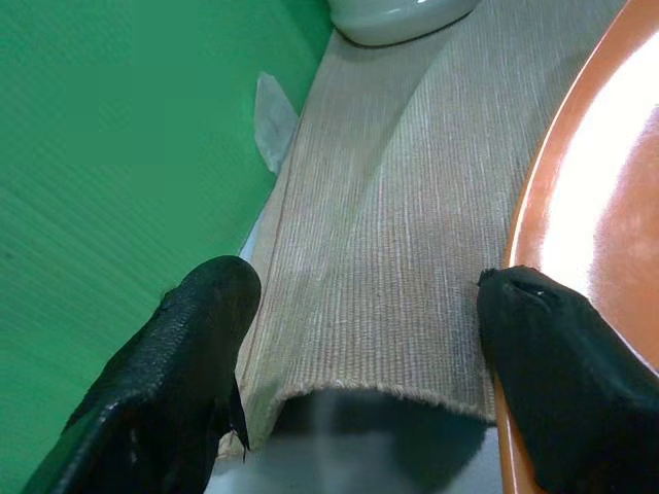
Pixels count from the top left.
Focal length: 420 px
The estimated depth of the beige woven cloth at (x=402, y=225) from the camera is 4.6 inches.
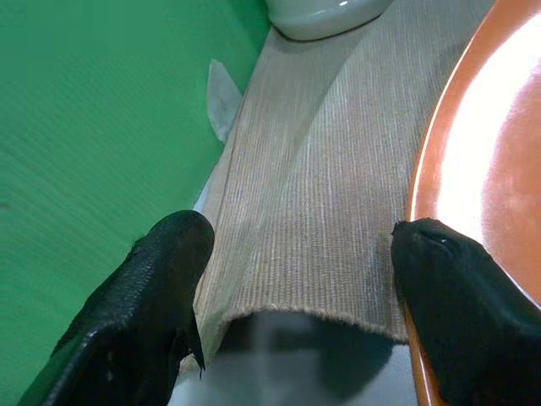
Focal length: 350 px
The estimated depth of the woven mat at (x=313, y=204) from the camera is 4.5 inches.
